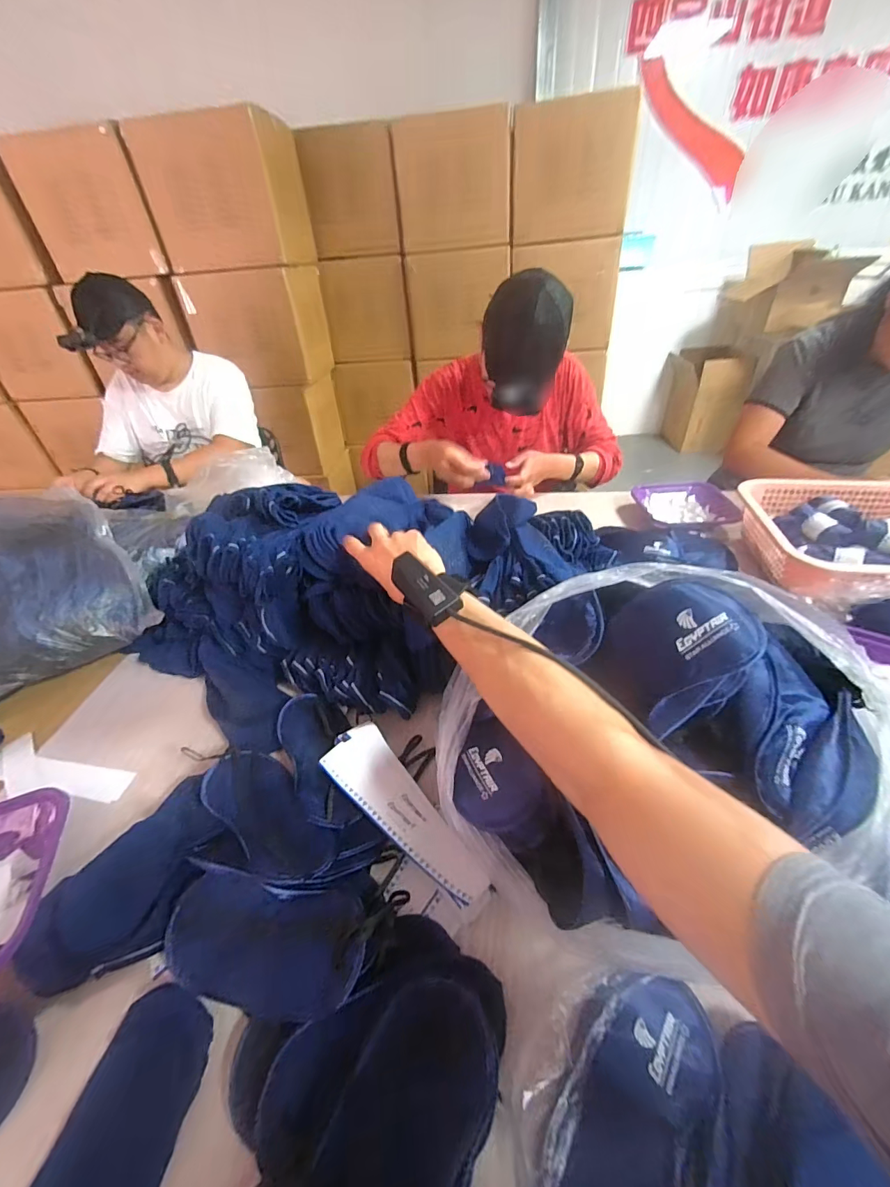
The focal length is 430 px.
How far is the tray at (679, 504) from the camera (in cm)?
95.1
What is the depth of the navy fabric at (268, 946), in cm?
37.1
